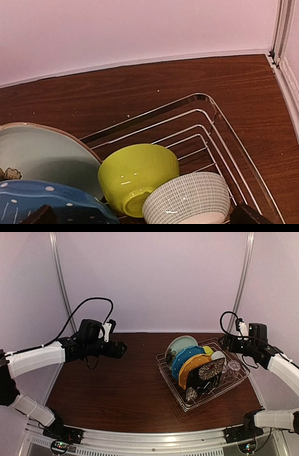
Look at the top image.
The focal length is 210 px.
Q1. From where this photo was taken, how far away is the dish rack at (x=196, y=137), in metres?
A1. 0.362

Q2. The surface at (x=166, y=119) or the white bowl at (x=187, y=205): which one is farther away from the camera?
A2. surface at (x=166, y=119)

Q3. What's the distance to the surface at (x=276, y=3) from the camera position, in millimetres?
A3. 368

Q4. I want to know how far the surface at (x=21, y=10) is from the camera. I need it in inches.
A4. 16.9

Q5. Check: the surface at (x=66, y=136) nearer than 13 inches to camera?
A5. Yes.

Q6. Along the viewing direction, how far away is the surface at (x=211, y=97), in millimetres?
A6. 410

